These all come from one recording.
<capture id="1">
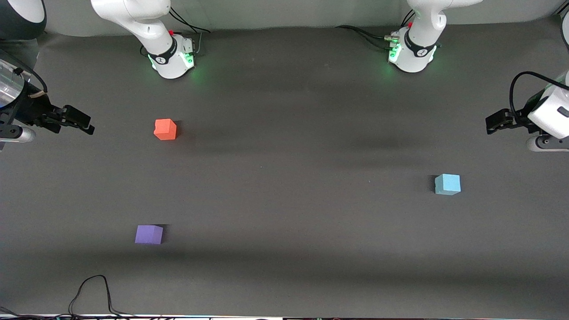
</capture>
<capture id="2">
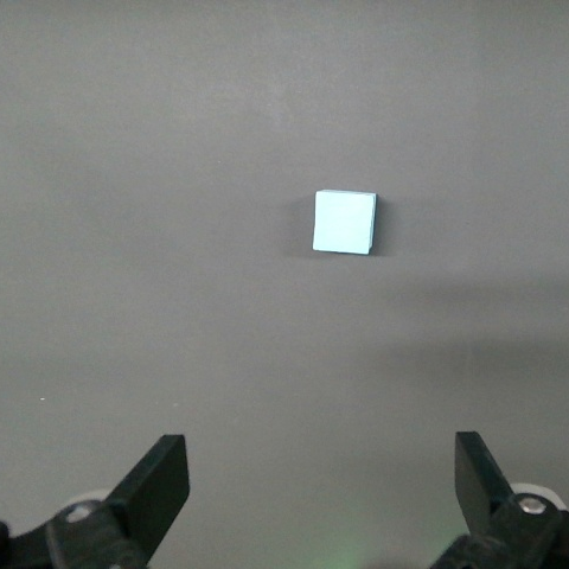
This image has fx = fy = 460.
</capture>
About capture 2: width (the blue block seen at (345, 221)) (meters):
0.063
